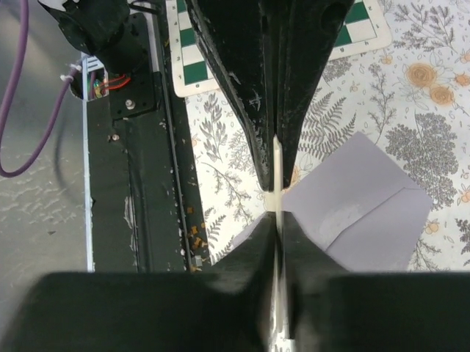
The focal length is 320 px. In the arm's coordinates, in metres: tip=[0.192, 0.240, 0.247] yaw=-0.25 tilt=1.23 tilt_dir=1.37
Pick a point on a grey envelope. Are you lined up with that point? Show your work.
Grey envelope: pixel (358, 205)
Spot straight below the gripper: (306, 265)
Gap right in the picture ≈ 0.067 m
Gap up in the picture ≈ 0.071 m
Picture right, in the arm's axes = (cos(yaw), sin(yaw)) = (cos(-0.25), sin(-0.25)) = (0.969, -0.247)
Picture up, in the arm's axes = (-sin(yaw), cos(yaw)) = (0.247, 0.969)
Move = gap right × picture right + gap up × picture up = 0.067 × (0.969, -0.247) + 0.071 × (0.247, 0.969) = (0.082, 0.052) m
Goal = tip + move = (0.192, 0.240) + (0.082, 0.052) = (0.274, 0.292) m
Distance to move = √(0.082² + 0.052²) = 0.097 m
Lined up (within 0.02 m)? 0.097 ≥ 0.02, so no
